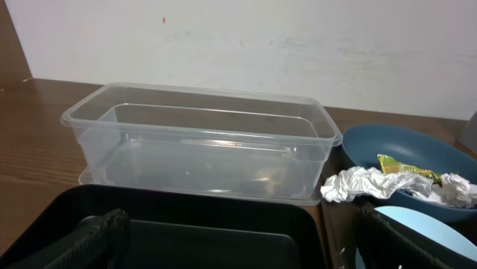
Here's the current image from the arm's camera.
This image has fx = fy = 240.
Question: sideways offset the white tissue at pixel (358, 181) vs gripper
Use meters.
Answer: Probably 0.149 m to the right.

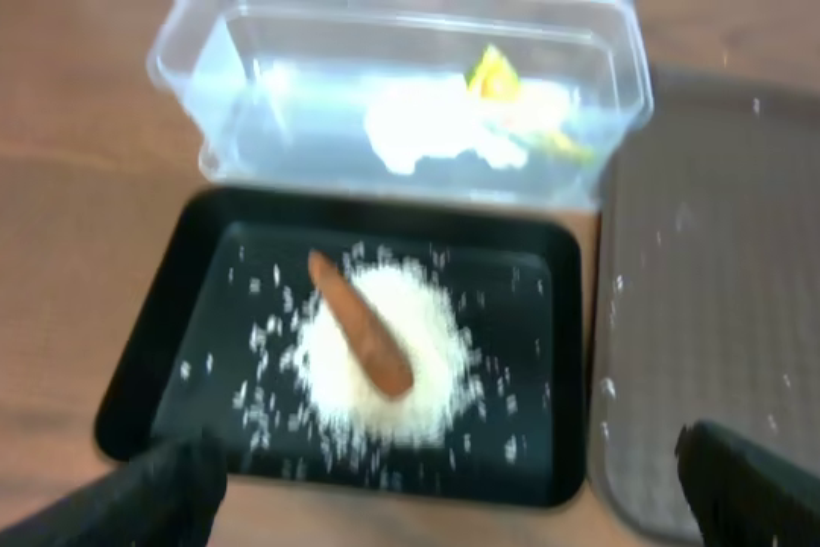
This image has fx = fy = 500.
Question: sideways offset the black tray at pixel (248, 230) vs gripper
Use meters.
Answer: Probably 0.150 m to the left.

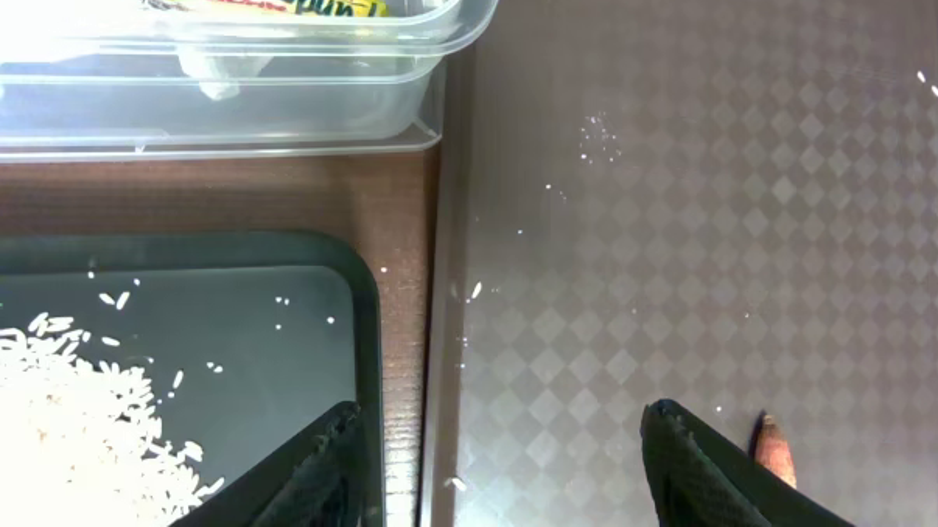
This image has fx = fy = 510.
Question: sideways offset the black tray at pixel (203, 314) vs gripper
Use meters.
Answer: Probably 0.113 m to the left.

